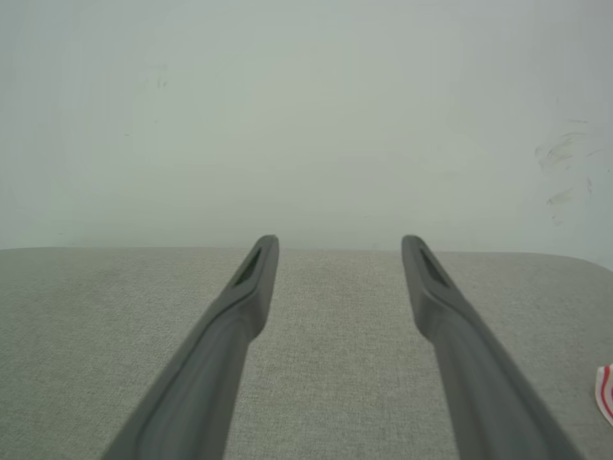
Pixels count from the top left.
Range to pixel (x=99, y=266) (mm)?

483 millimetres

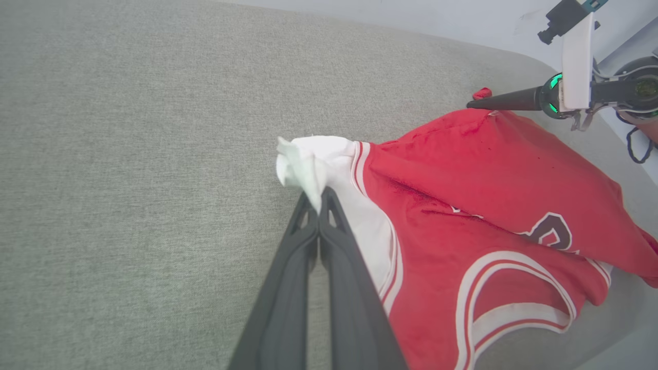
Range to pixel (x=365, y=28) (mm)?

382 millimetres

